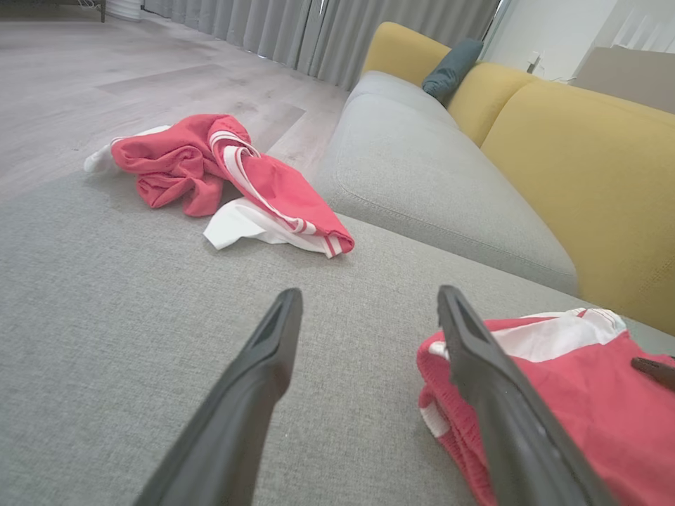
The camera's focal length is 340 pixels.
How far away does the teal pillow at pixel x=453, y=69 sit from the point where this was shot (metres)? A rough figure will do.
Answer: roughly 2.17 metres
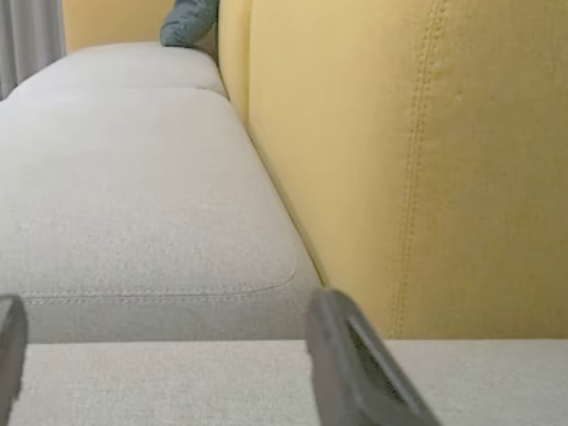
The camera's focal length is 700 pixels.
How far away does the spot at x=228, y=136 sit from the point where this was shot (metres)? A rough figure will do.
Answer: roughly 1.14 metres
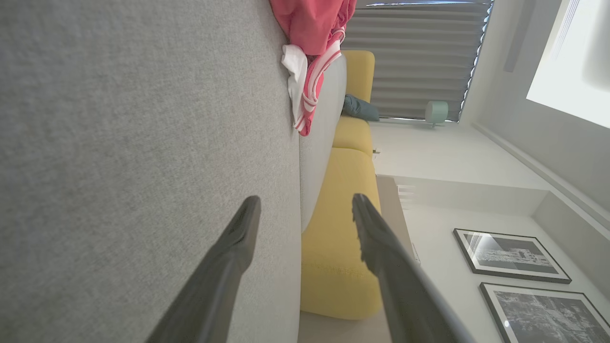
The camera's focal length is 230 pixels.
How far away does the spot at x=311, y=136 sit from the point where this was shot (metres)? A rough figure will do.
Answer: roughly 0.69 metres
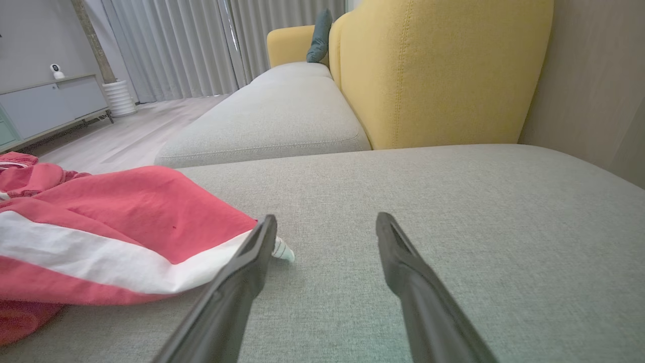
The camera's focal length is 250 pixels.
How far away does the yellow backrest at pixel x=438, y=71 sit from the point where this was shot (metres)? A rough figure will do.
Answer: roughly 0.46 metres
